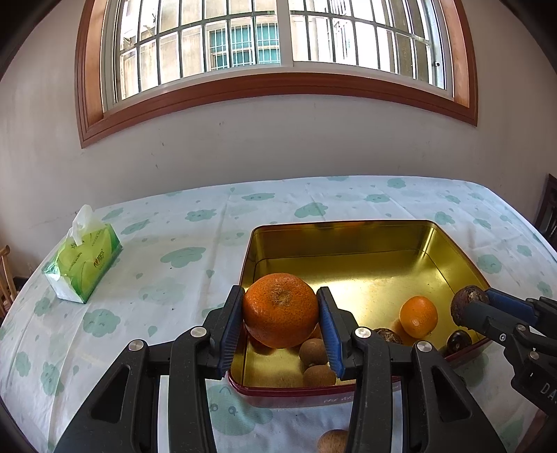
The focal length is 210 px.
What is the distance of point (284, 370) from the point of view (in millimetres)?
150

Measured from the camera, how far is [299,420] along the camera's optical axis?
0.113 meters

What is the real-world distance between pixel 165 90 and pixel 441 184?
91.7cm

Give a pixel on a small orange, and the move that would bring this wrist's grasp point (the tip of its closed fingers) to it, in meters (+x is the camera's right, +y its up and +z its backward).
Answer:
(418,316), offset (0.120, -0.035, -0.017)

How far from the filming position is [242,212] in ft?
1.273

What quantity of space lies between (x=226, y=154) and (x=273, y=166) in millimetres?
145

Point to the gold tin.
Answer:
(348, 244)

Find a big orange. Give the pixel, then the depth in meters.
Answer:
(280, 310), 0.098 meters

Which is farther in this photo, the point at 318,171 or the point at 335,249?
the point at 318,171

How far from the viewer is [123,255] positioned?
290mm

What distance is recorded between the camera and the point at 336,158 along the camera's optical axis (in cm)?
60.8

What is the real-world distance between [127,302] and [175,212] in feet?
0.799

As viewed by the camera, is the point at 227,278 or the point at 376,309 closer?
the point at 376,309

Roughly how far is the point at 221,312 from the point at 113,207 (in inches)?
24.06

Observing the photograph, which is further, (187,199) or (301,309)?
(187,199)

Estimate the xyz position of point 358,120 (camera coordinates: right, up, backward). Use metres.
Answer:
(0.235, 0.348, -0.547)

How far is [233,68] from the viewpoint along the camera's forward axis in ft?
1.797

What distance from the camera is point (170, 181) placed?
2.001 feet

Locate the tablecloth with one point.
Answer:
(167, 265)

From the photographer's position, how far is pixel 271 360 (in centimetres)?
15.7

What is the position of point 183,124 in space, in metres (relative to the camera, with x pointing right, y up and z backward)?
(-0.284, 0.330, -0.524)
